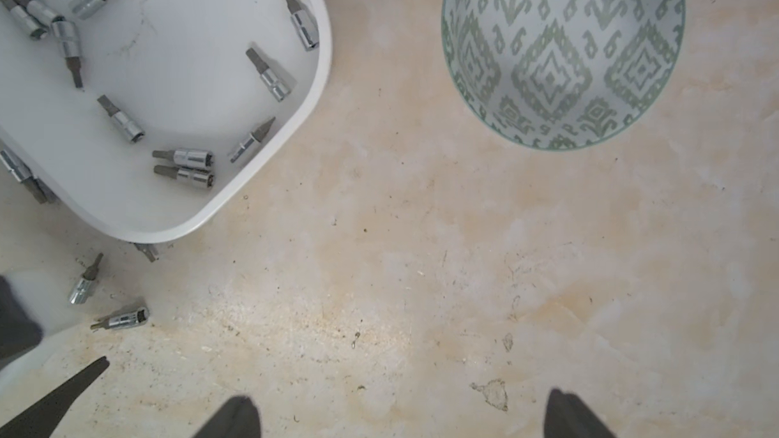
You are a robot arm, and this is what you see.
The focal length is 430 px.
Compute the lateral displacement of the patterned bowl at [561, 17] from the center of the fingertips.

9.2 cm right.

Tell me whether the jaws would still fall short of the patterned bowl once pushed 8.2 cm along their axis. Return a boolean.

True

